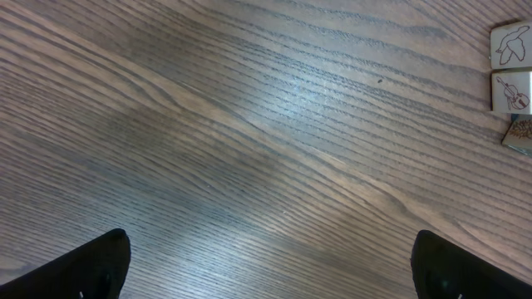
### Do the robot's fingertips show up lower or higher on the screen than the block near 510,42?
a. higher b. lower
b

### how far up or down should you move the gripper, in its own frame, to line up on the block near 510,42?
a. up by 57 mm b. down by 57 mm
a

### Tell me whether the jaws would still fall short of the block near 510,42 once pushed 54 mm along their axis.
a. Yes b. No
a

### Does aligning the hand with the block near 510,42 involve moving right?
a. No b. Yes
b

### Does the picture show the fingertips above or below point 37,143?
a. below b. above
a

